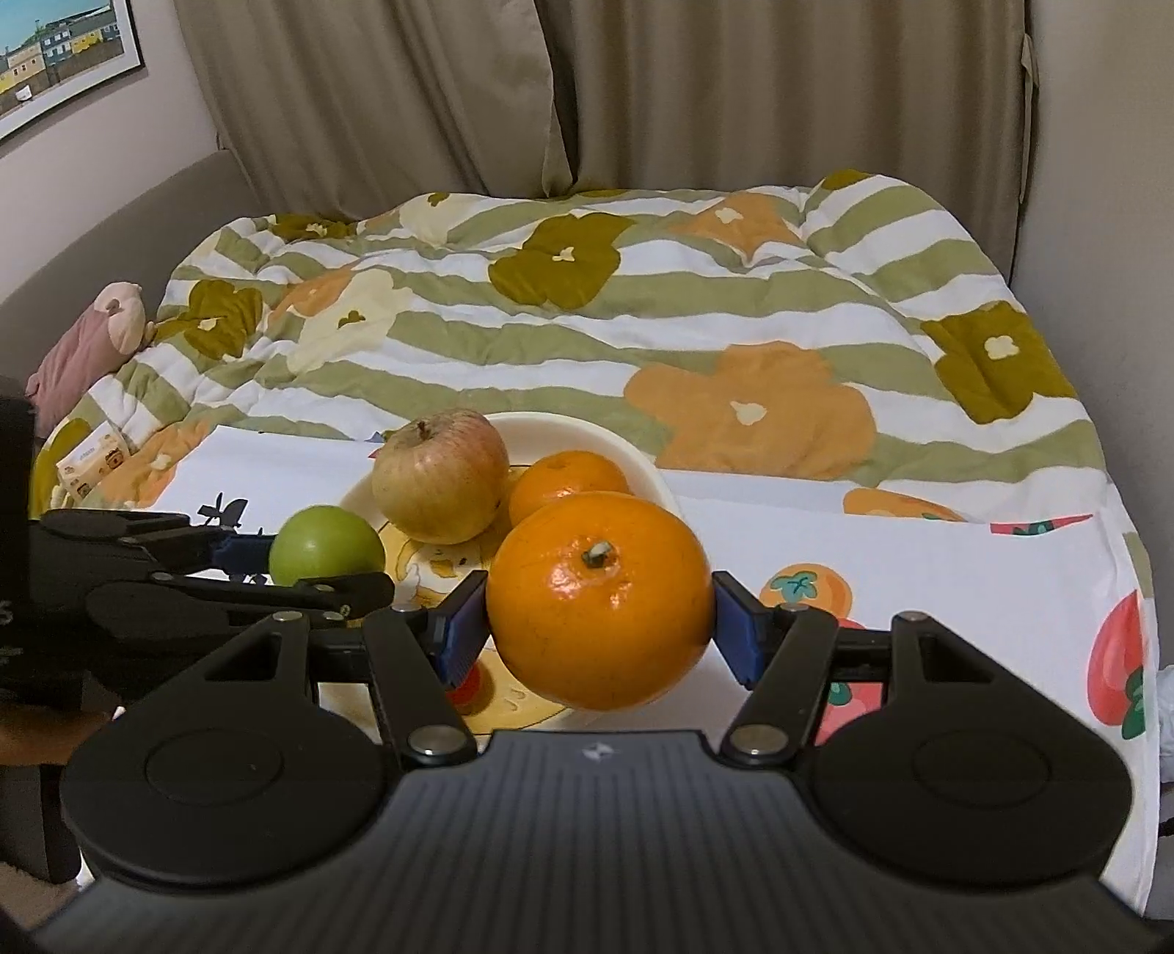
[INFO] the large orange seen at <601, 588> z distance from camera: 11.0 cm
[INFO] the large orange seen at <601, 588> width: 5.1 cm
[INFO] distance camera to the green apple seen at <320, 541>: 21.0 cm
